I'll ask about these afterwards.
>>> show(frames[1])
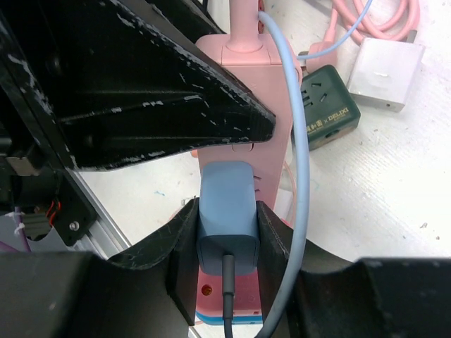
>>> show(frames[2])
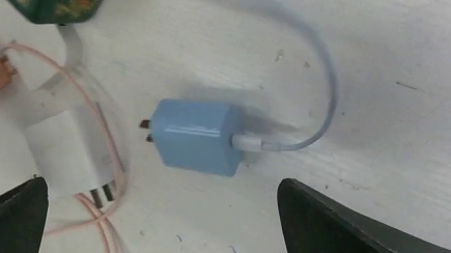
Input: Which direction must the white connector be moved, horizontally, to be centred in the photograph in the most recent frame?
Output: right
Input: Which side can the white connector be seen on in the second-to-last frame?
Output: right
